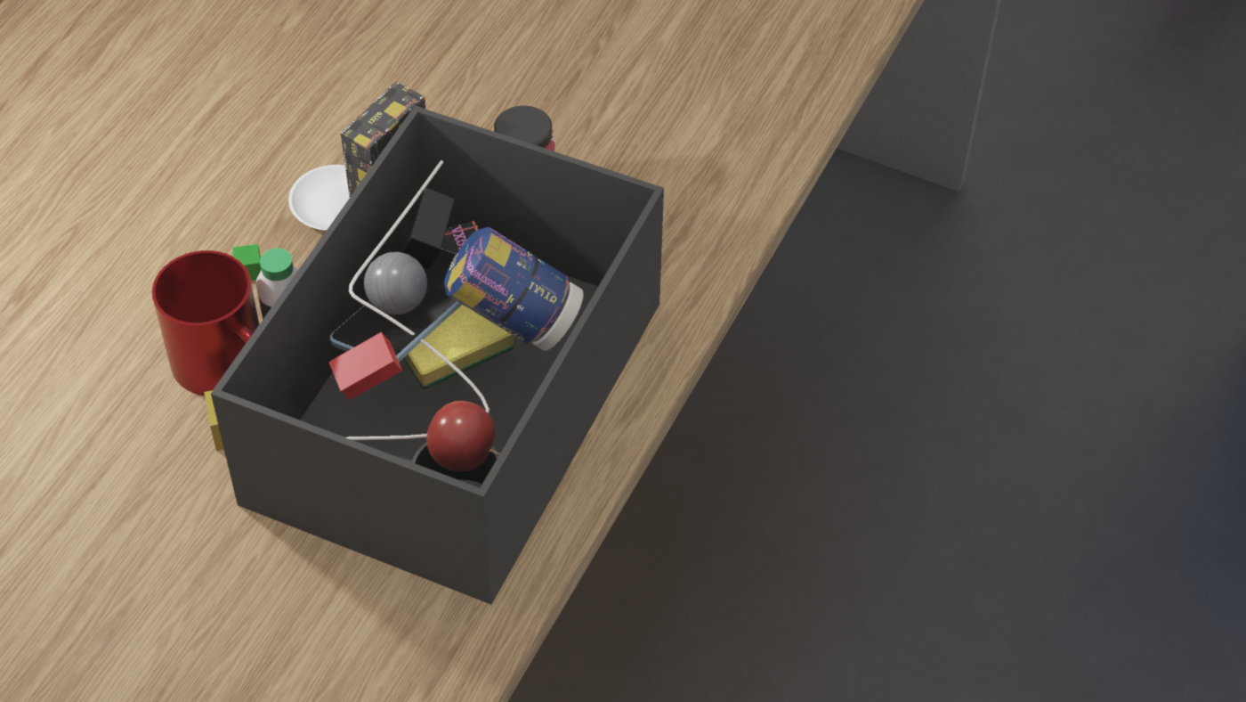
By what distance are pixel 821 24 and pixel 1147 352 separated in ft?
2.786

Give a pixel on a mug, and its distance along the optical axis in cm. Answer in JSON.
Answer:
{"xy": [204, 299], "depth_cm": 202.0}

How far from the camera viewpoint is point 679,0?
92.53 inches

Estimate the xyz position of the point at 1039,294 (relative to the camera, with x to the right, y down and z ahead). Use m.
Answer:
(0.591, -0.080, 2.966)

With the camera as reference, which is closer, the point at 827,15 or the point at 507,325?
the point at 507,325

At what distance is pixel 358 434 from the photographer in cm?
196.9

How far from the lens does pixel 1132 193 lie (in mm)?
3088

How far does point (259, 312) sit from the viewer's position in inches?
81.25

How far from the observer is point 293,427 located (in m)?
1.771

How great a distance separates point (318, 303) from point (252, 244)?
0.630ft

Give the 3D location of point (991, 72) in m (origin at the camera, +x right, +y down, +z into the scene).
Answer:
(0.573, -0.432, 3.244)

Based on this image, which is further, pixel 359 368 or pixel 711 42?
pixel 711 42

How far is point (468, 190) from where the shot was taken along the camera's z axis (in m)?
2.057

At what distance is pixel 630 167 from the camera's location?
2190mm

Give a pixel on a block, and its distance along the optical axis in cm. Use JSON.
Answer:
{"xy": [365, 366], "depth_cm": 185.2}

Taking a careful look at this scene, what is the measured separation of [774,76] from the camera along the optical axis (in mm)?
2277

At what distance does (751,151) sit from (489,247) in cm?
44.7

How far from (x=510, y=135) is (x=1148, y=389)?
118.3cm
